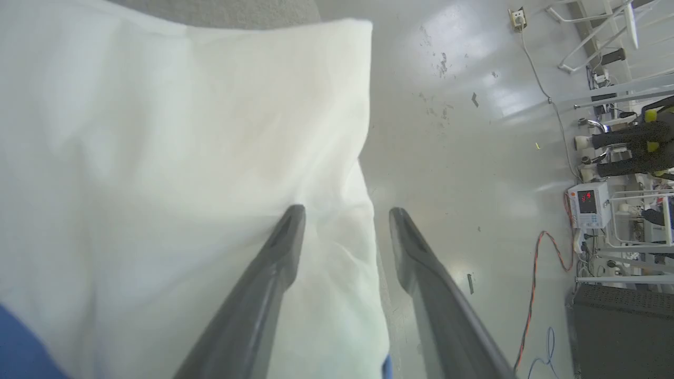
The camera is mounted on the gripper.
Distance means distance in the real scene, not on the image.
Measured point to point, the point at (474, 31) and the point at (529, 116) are 0.55 metres apart.
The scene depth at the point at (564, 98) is 1.69 metres.
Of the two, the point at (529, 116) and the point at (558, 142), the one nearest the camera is the point at (529, 116).
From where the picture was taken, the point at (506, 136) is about 1.18 metres away.
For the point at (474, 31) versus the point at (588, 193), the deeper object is the point at (588, 193).
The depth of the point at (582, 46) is 2.02 metres.
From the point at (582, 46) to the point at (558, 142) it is 1.19 metres.
